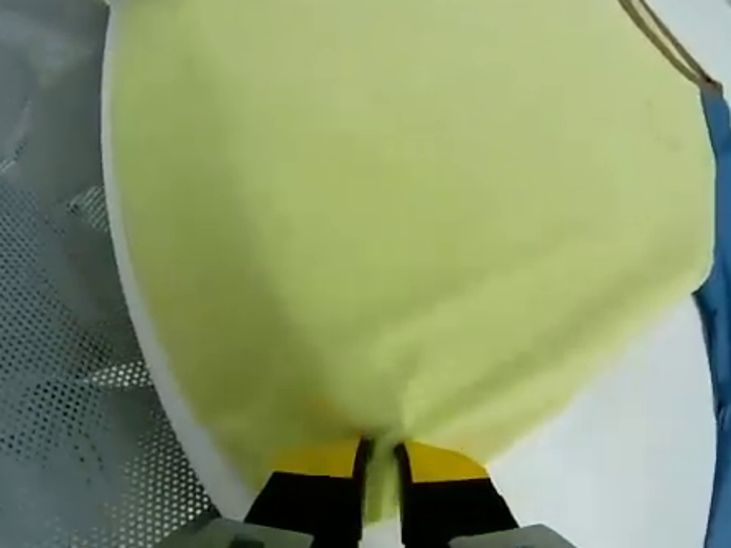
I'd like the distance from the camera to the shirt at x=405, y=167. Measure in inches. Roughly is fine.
That's 5 inches.
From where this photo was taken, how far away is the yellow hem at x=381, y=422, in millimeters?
I'd estimate 117 millimeters.
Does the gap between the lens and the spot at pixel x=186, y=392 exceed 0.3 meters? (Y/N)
N
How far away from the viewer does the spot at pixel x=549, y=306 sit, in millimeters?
124 millimeters or so.
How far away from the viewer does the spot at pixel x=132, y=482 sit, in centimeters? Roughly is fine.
About 11 centimeters.
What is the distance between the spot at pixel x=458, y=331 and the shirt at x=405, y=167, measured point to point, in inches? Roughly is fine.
It's about 3 inches.
